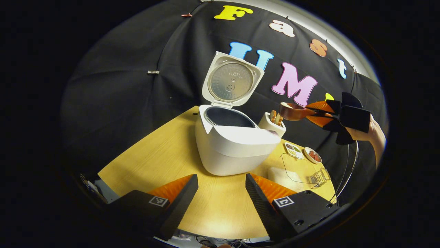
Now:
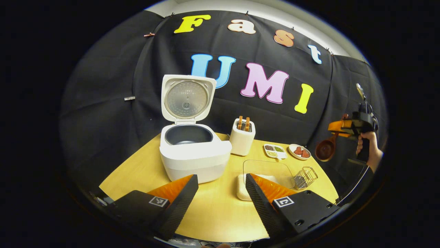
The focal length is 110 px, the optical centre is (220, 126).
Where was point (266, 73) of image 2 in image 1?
[299, 76]
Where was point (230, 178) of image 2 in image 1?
[260, 171]
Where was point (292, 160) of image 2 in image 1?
[307, 162]
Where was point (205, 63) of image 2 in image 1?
[243, 52]
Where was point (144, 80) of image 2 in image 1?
[173, 57]
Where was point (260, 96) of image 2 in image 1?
[289, 96]
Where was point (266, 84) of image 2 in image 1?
[296, 85]
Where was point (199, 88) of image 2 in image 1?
[247, 73]
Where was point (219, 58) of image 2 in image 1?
[258, 51]
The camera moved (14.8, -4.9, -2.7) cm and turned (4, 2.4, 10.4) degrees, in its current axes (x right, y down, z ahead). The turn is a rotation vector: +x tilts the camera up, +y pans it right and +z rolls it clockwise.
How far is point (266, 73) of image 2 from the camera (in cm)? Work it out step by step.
Same point in image 1: (299, 76)
Lens distortion: too large to triangulate
Estimated depth ≈ 68.1 cm
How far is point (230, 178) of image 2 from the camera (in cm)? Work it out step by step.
Same point in image 1: (260, 171)
Lens distortion: too large to triangulate
Estimated depth ≈ 42.5 cm
